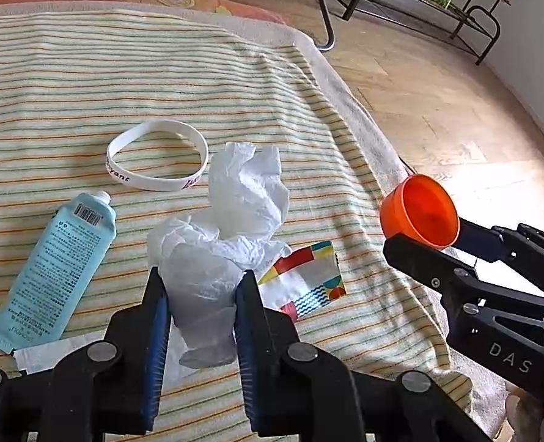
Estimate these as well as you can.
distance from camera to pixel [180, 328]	4.2 in.
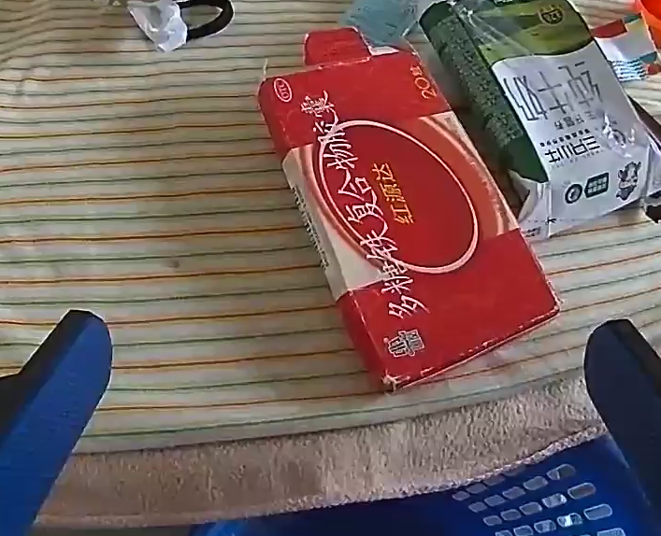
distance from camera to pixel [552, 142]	9.0 in.
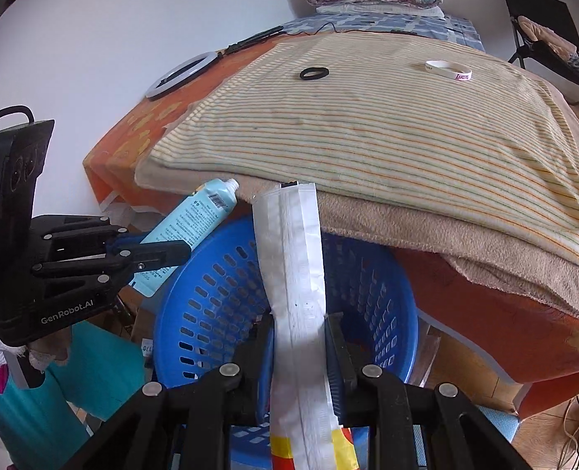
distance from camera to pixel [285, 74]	13.1 in.
